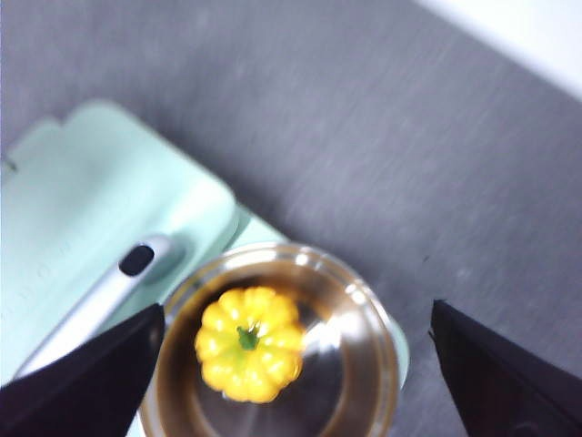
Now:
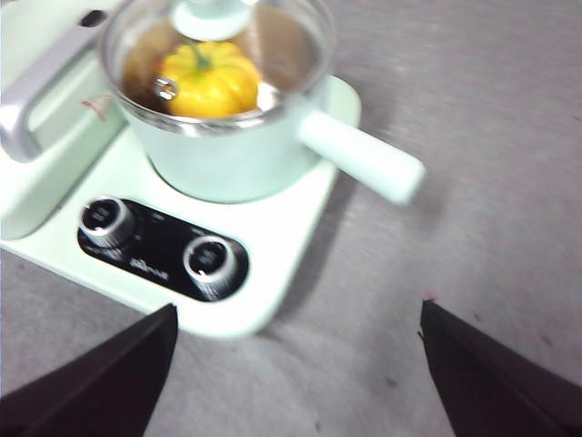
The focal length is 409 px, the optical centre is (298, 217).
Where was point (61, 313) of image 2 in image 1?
out of view
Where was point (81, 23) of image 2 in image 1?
[122, 266]
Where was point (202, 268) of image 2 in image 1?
out of view
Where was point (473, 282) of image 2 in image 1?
out of view
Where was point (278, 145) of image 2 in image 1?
out of view
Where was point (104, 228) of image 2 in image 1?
out of view
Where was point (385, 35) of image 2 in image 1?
[454, 216]
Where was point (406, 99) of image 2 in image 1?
hidden
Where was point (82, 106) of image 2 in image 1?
hidden
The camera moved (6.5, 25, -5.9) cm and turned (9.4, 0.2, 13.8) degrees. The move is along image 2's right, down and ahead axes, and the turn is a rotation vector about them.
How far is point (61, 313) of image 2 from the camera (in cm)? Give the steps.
In image 1: out of view, so can't triangulate
Estimated depth ≈ 33.4 cm
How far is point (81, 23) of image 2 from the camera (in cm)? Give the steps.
In image 1: (122, 266)
Lens distortion: small
With the camera's turn undone = (122, 266) rotated by (-9.4, -0.2, -13.8) degrees = (139, 379)
Disparity in y = 379 − 23 = 356 px
Pixels from centre = 379 − 217 = 162 px
Depth = (focal length × move down − pixels from centre × move ahead) ÷ disparity = (409 × 25 − 162 × (-5.9)) ÷ 356 = (10225 − (-955.8)) ÷ 356 = 11180.8 ÷ 356 = 31.4 cm
